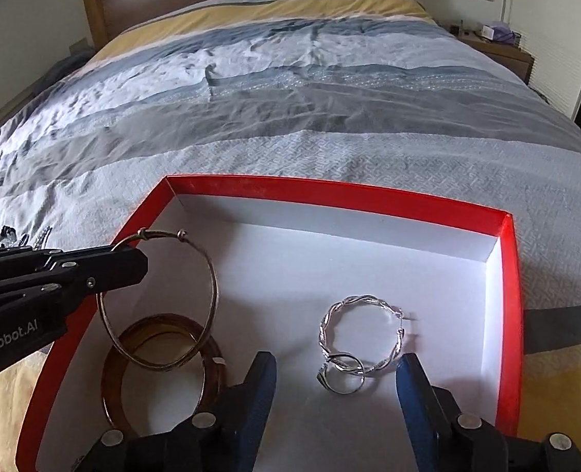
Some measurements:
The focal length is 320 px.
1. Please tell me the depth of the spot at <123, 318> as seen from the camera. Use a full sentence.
The camera is separated from the spot at <123, 318> by 165 mm.
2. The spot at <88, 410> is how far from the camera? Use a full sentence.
The camera sees the spot at <88, 410> at a depth of 130 mm.
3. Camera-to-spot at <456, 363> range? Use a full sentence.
The distance between the lens and the spot at <456, 363> is 120 mm.
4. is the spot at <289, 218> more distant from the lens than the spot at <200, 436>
Yes.
